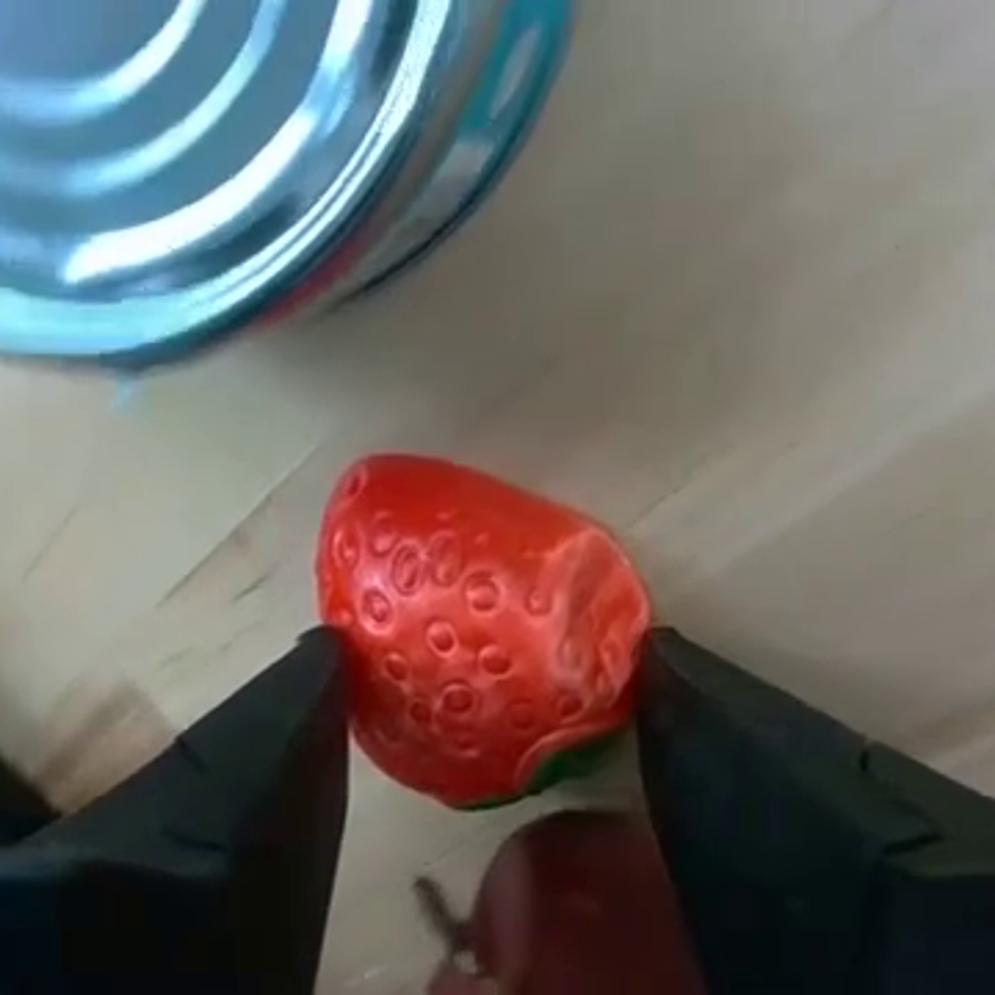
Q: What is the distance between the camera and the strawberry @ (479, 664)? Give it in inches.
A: 3.8in
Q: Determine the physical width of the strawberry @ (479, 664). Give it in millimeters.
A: 37mm
